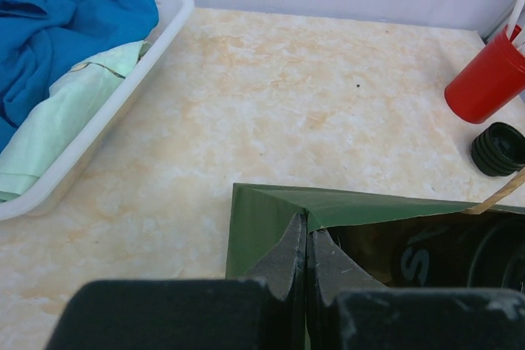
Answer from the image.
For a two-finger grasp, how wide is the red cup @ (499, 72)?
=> about 4.0 inches
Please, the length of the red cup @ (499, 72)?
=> about 5.8 inches
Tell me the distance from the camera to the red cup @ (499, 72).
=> about 22.1 inches
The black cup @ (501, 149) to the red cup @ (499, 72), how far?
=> about 5.3 inches
